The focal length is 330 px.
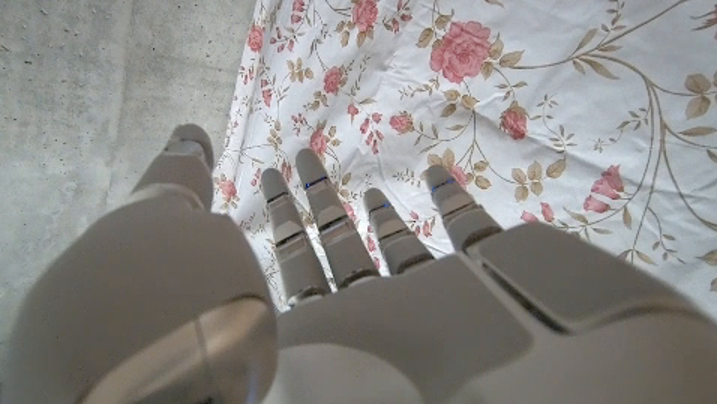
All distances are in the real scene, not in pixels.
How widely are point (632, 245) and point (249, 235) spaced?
0.730 m

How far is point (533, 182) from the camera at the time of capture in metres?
0.481

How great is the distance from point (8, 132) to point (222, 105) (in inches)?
19.42

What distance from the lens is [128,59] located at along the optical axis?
68.5 centimetres

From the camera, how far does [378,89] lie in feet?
1.924

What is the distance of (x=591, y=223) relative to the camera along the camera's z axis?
452 millimetres

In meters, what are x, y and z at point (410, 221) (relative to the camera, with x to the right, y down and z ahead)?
(0.083, 0.030, 0.584)

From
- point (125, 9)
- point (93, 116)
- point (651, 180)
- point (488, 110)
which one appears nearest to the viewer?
point (651, 180)

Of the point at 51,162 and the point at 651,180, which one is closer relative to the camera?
the point at 651,180

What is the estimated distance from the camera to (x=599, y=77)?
16.77 inches

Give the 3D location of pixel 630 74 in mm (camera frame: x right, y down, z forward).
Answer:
(296, -130, 410)

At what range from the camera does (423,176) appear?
55.9 centimetres

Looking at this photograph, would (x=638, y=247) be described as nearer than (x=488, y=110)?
Yes

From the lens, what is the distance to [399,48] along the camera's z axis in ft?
1.817

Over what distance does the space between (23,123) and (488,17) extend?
876 millimetres

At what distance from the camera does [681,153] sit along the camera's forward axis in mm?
397

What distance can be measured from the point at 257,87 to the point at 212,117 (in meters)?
0.261
